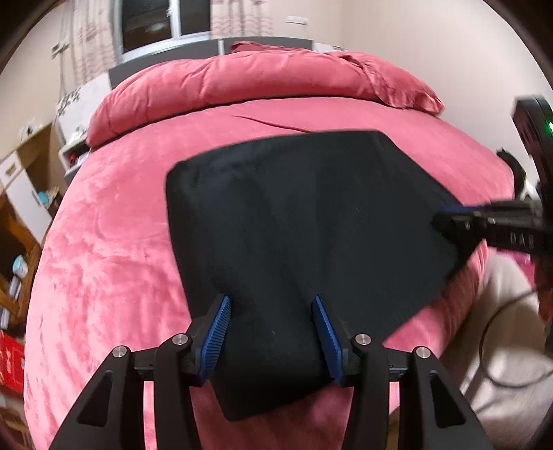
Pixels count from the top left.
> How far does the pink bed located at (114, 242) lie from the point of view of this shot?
21.6 cm.
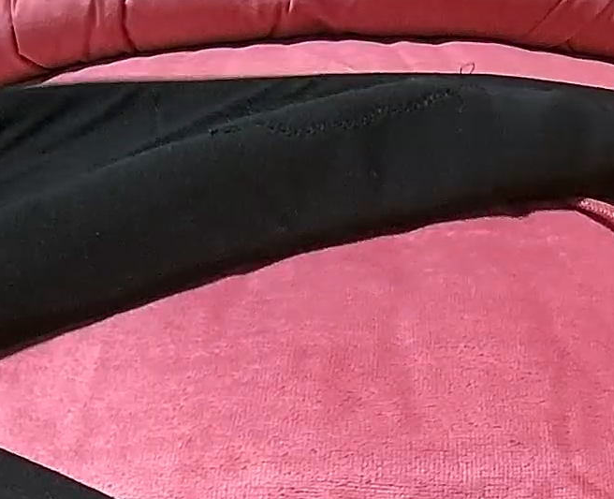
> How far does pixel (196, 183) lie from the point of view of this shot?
19.2 cm.
